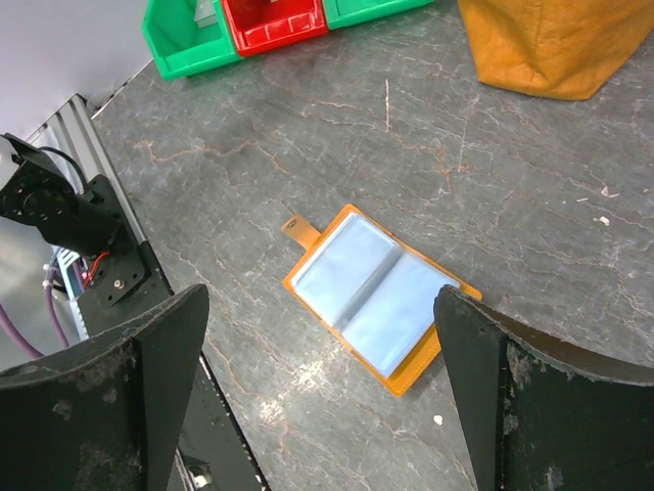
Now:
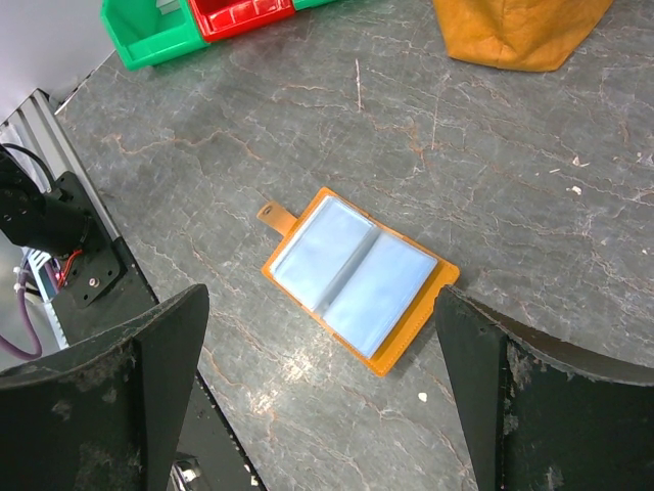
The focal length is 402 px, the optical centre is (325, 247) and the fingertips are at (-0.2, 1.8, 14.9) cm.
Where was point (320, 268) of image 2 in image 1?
[341, 284]
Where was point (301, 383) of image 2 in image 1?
[317, 397]
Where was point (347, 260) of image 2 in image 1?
[369, 277]
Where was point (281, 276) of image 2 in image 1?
[302, 289]
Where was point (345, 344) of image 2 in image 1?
[363, 361]
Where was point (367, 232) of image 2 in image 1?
[390, 251]
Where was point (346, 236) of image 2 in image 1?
[369, 254]
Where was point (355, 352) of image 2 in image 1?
[372, 370]
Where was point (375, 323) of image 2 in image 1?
[394, 343]
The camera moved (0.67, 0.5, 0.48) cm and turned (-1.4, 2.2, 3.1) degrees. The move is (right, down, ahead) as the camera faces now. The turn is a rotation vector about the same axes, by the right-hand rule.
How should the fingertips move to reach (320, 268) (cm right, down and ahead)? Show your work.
Same point in image 1: (341, 284)
Lens distortion: small
With the camera's turn undone = (341, 284) rotated by (1.4, -2.2, -3.1) degrees = (327, 274)
Parallax in x = 327 - 320 = 7 px, too small to triangulate
Depth by eye ~ 35.8 cm
Right of the camera = (x - centre x) * depth / focal length = (320 - 325) * 35.8 / 402 = -0.4 cm
Down from the camera = (y - centre y) * depth / focal length = (268 - 247) * 35.8 / 402 = 1.9 cm
Offset = (right, down, depth) - fingertips = (-0.4, 1.9, 35.8) - (-0.2, 1.8, 14.9) = (-0.2, 0.1, 20.9) cm
Between the fingers? no
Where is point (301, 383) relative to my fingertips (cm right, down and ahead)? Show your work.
Same point in image 1: (317, 397)
Lens distortion: small
With the camera's turn undone = (317, 397) rotated by (1.4, -2.2, -3.1) degrees = (309, 387)
Parallax in x = 309 - 301 = 8 px, too small to triangulate
Depth by eye ~ 34.7 cm
Right of the camera = (x - centre x) * depth / focal length = (301 - 325) * 34.7 / 402 = -2.1 cm
Down from the camera = (y - centre y) * depth / focal length = (383 - 247) * 34.7 / 402 = 11.7 cm
Offset = (right, down, depth) - fingertips = (-2.1, 11.7, 34.7) - (-0.2, 1.8, 14.9) = (-1.9, 9.9, 19.8) cm
Between the fingers? no
